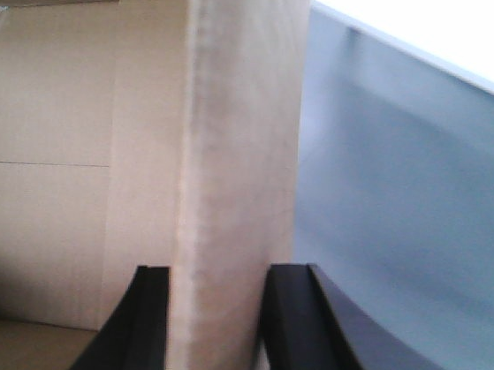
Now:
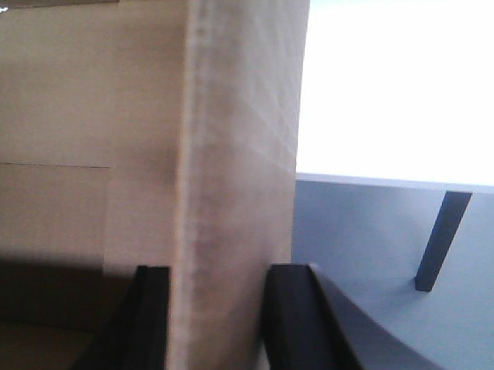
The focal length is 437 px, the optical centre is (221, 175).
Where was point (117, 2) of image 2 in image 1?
[117, 0]
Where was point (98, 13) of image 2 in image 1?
[101, 14]
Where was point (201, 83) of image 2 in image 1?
moved
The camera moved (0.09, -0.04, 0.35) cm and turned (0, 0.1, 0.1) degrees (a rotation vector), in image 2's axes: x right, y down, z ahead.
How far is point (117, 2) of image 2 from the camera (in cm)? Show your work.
In image 1: (117, 0)
Lens distortion: small
With the camera's turn undone = (117, 0) rotated by (0, -0.1, -0.1) degrees = (116, 0)
Shift in y = 0 − 2 = -2 px, too small to triangulate
Depth ≈ 34.0 cm
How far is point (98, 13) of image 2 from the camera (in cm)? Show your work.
In image 1: (101, 14)
Lens distortion: small
With the camera's turn undone = (101, 14) rotated by (0, -0.1, -0.1) degrees = (100, 14)
Shift in x = 100 − 98 = 2 px, too small to triangulate
Depth ≈ 34.4 cm
